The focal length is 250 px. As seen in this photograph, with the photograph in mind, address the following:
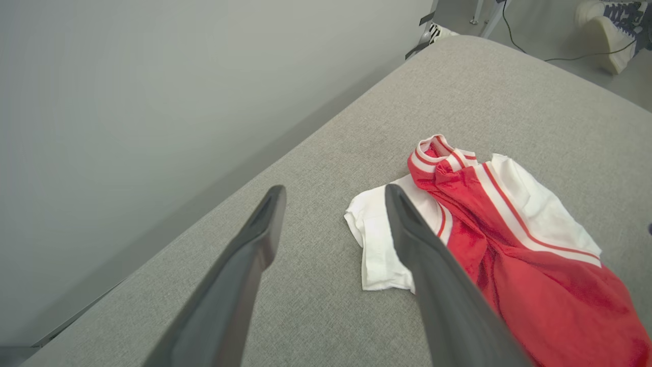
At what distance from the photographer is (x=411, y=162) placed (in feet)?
0.787

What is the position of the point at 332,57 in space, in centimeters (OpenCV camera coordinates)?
(1.5, -22.3, 46.8)

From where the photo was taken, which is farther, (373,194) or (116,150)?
(116,150)

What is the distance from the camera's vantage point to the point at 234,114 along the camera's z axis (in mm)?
402

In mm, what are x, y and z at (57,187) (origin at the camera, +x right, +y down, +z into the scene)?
(-329, 15, 289)

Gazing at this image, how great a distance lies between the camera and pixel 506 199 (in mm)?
212

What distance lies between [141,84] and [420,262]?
346 mm

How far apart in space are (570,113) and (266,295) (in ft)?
1.451

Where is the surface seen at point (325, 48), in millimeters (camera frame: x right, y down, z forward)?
(0, -226, 439)

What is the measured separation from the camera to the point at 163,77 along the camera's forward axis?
29.3 cm

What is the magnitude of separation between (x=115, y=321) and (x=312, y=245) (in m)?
0.192

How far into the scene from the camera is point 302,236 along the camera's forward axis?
240 millimetres

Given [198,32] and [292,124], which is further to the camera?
[292,124]

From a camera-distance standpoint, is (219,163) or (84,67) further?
(219,163)

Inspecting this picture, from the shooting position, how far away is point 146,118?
312 mm

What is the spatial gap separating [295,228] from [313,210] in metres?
0.026

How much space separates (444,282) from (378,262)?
0.504 ft

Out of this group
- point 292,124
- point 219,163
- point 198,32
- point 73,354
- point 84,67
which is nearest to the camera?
point 73,354

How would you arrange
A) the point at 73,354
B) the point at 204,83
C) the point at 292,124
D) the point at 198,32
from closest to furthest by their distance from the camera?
1. the point at 73,354
2. the point at 198,32
3. the point at 204,83
4. the point at 292,124

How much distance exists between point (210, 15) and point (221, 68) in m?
0.067

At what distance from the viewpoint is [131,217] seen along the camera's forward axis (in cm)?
38.8

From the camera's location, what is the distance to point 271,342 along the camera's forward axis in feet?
0.639

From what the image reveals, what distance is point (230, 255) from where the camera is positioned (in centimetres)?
7.3
